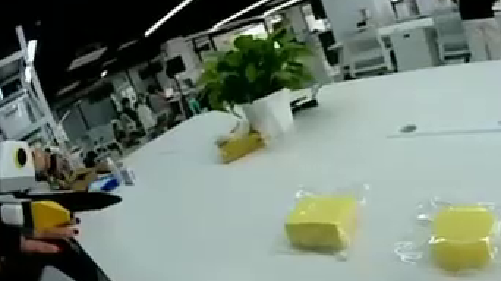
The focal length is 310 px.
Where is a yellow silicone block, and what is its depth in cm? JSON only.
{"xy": [323, 220], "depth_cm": 39.8}
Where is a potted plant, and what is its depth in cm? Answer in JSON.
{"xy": [251, 76], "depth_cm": 80.6}
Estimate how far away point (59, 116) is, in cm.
507.2
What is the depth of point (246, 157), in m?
0.876
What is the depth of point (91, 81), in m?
5.355
